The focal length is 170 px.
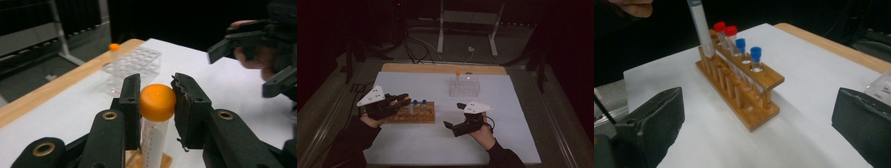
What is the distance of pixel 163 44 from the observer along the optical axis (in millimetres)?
694

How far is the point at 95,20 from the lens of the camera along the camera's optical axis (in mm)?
2610

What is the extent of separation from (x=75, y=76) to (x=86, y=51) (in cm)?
161.7

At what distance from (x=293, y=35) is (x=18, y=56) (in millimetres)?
2362

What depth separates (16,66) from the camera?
1701 millimetres

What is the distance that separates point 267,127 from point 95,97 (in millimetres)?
390

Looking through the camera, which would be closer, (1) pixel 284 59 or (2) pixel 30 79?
(1) pixel 284 59

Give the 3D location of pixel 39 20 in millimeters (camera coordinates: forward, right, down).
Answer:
(1858, -1216, -710)

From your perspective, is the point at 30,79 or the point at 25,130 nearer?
the point at 25,130

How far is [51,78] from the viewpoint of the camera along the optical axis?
1.554m

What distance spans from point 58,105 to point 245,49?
1.330ft

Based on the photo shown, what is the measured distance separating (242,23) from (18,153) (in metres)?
0.451

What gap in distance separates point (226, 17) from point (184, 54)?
1.593ft

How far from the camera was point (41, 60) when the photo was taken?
1.816m

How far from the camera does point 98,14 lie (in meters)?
2.612

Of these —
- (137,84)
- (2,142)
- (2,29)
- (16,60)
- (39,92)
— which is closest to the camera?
(137,84)

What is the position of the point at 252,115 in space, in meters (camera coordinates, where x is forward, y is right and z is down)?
(0.396, 0.232, 0.070)

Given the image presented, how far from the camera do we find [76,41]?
2.266m

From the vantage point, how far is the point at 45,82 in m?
1.514

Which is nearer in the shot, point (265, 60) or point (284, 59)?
point (284, 59)

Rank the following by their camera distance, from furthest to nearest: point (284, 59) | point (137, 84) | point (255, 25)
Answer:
point (255, 25) > point (284, 59) > point (137, 84)

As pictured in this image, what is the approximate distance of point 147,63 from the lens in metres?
0.441

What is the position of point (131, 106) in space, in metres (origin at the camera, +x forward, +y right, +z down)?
(0.076, -0.008, 0.010)
